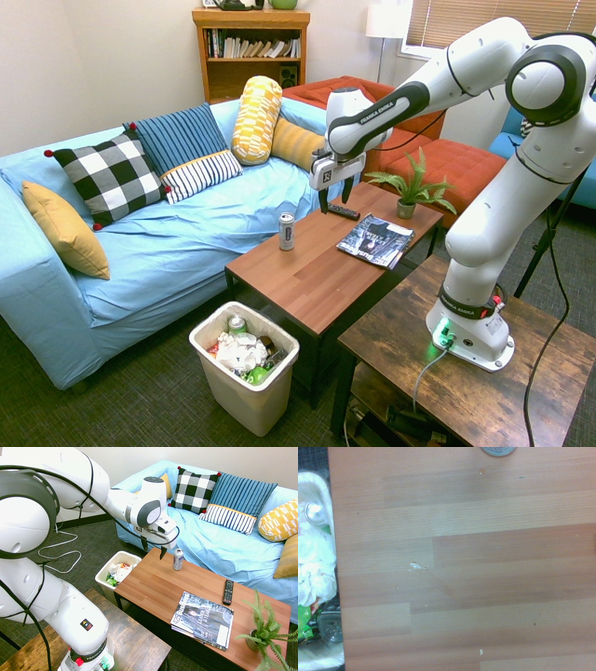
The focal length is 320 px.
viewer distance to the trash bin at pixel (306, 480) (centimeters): 53.0
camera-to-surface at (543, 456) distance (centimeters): 43.5
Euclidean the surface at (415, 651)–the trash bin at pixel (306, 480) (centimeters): 32.5
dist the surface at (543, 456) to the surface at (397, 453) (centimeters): 19.6
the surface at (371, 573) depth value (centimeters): 43.8
